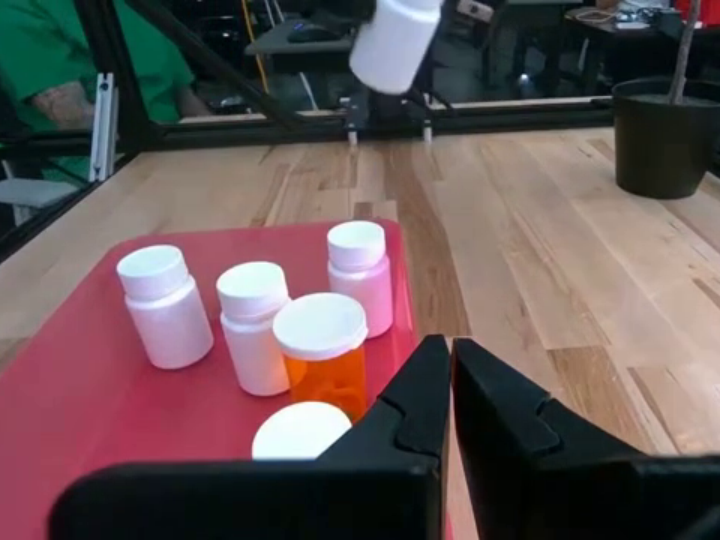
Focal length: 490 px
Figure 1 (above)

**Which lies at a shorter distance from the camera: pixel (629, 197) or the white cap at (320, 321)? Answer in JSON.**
{"value": "white cap at (320, 321)"}

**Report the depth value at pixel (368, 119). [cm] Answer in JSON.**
{"value_cm": 72.9}

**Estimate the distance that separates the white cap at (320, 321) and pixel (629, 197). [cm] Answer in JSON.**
{"value_cm": 40.5}

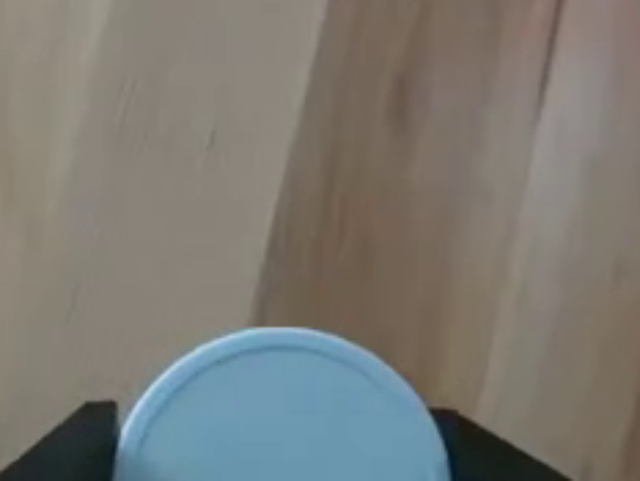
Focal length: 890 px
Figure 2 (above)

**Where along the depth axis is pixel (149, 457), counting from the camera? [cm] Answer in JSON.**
{"value_cm": 8.9}

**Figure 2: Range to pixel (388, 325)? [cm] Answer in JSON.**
{"value_cm": 17.2}

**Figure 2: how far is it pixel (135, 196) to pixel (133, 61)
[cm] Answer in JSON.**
{"value_cm": 2.9}

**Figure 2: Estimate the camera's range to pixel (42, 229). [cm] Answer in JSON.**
{"value_cm": 17.9}

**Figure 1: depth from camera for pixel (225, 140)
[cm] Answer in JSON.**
{"value_cm": 76.0}

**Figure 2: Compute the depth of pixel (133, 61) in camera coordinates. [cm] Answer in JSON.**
{"value_cm": 18.6}

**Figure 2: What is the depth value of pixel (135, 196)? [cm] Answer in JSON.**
{"value_cm": 18.0}

